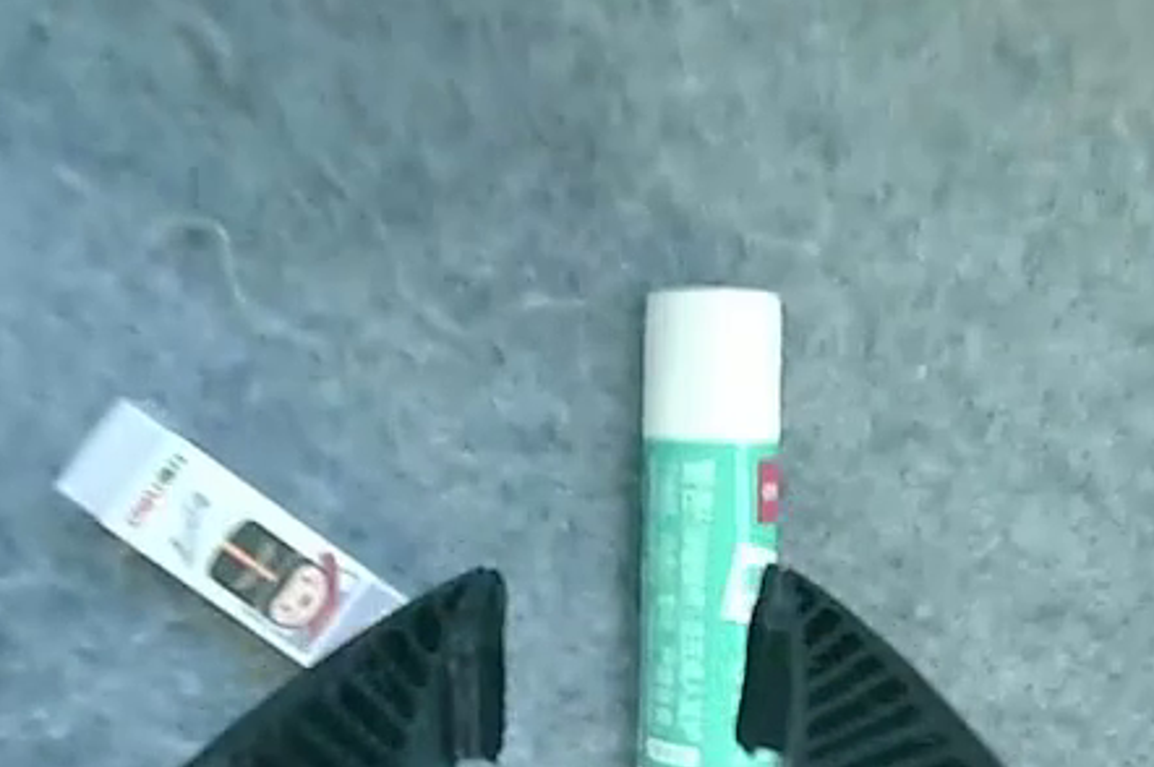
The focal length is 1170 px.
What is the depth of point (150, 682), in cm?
17.5
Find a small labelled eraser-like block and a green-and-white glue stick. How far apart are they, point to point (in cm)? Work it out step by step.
Small labelled eraser-like block: at (231, 533), depth: about 16.2 cm
Green-and-white glue stick: at (706, 572), depth: about 17.1 cm
Gap across the image: about 6.7 cm
Depth gap = 17.1 - 16.2 = 0.9 cm
Straight-line distance = sqrt(gap across the image^2 + depth gap^2) = sqrt(6.7^2 + 0.9^2) = 6.8 cm
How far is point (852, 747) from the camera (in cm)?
9.8
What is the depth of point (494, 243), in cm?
18.3
